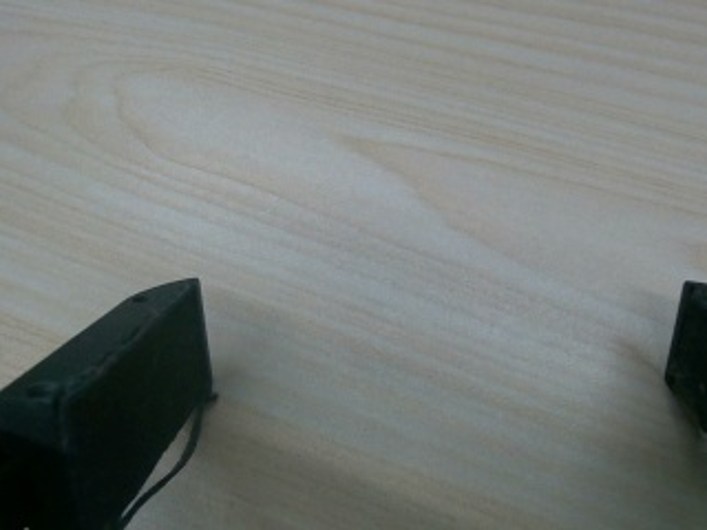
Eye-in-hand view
Work out how far the surface at x=553, y=504 is from the camera's viewpoint. Report lengths in cm.
Answer: 8.4
What's the camera depth reading for the surface at x=222, y=376, in cm?
Answer: 10.0
Quick one: depth of the surface at x=546, y=372, in cm?
Answer: 9.4
Please compute the straight-line distance between the surface at x=222, y=376 and the surface at x=268, y=153. Report lengths in cm.
Answer: 5.8
